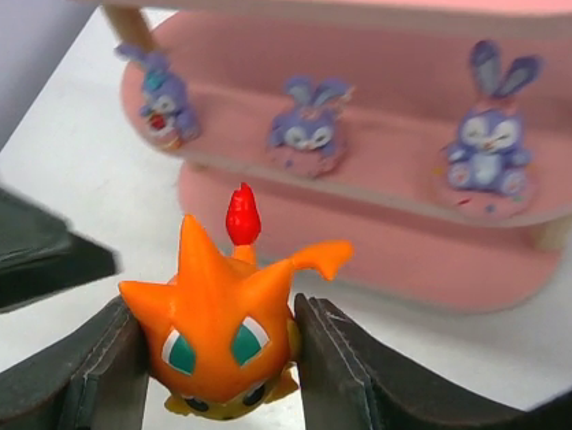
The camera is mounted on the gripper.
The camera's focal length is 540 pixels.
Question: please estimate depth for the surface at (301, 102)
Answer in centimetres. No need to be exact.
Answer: I'd say 35 cm.

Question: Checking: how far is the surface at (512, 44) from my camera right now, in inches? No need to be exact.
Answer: Estimated at 16 in.

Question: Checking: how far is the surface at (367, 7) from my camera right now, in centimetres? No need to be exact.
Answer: 24 cm or so.

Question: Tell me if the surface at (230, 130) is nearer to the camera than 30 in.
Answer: Yep

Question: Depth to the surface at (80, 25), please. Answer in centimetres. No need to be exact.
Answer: Approximately 88 cm.

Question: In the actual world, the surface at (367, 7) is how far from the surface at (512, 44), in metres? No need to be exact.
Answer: Estimated: 0.21 m.

